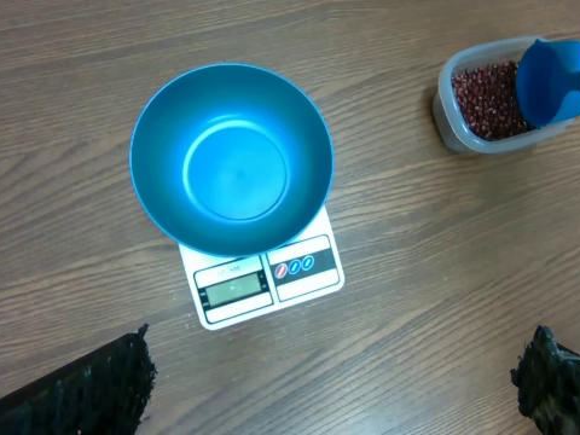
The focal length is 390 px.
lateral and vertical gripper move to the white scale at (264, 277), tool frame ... Left by 8.2 centimetres, then down by 15.9 centimetres.
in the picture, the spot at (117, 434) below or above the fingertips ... Below.
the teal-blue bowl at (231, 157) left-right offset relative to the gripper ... Left by 11.4 centimetres.
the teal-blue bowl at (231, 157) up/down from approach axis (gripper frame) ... Down by 4.7 centimetres.
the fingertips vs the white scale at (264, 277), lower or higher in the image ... Lower.
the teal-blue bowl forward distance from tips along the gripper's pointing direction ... 31.1 centimetres.
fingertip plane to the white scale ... 26.4 centimetres.
